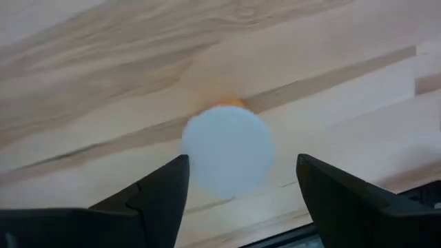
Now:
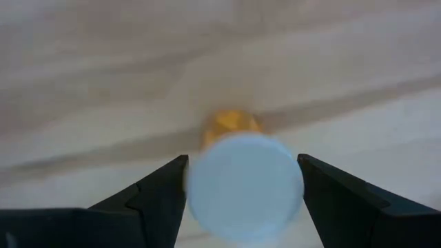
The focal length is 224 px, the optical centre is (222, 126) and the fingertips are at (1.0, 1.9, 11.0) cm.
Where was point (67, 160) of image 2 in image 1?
[96, 149]
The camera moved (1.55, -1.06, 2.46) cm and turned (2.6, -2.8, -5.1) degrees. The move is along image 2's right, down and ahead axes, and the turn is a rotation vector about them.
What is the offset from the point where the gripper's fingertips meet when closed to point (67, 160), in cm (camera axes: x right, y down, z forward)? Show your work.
In image 1: (96, 149)
Lens distortion: small
Without the rotation = (96, 149) rotated by (-2.6, 2.8, 5.1) degrees = (108, 148)
Disparity in x = 108 - 67 = 41 px
Pixels from centre = 108 - 222 = -114 px
Depth = (focal length · move right - pixels from centre · move ahead) / disparity = (224 · 1.55 - (-114) · 2.46) / 41 = (347.2 - (-280.44)) / 41 = 627.64 / 41 = 15.3 cm
Right of the camera = (x - centre x) · depth / focal length = (67 - 222) · 15.3 / 224 = -10.6 cm
Down from the camera = (y - centre y) · depth / focal length = (160 - 126) · 15.3 / 224 = 2.3 cm
From the fingertips = (right, down, depth) - fingertips = (-10.6, 2.3, 15.3) - (1.0, 1.9, 11.0) = (-11.6, 0.4, 4.3) cm
If I closed now, would that point be between the fingertips? no
